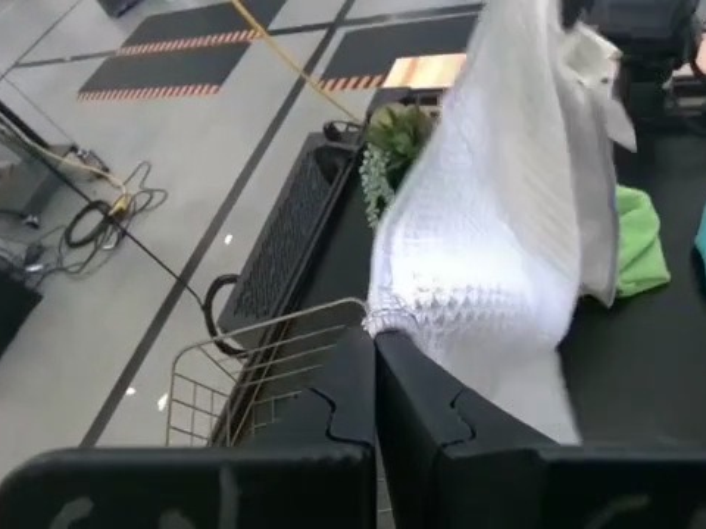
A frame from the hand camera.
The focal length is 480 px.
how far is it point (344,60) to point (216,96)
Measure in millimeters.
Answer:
782 millimeters
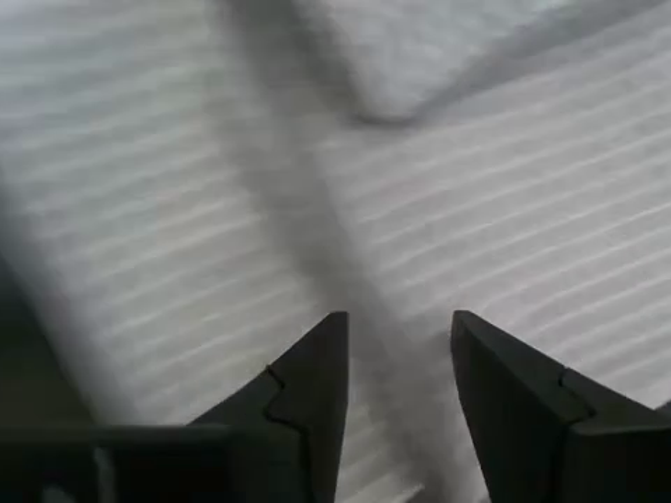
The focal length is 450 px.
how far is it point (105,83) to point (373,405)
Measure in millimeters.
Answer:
110 millimeters
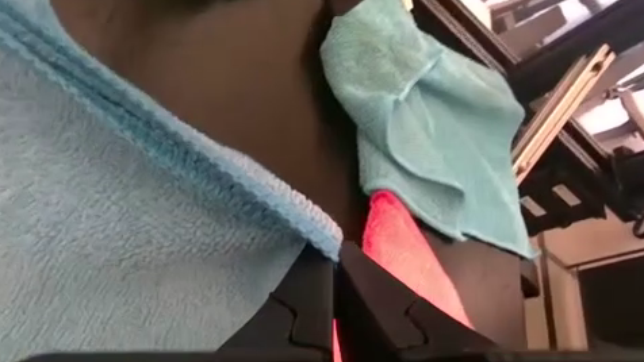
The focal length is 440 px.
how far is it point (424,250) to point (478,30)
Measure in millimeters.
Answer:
309 millimeters
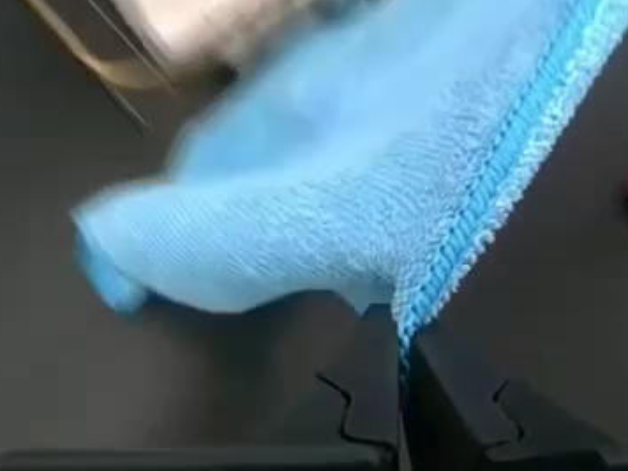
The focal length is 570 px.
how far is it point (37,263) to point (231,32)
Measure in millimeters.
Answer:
187 millimeters
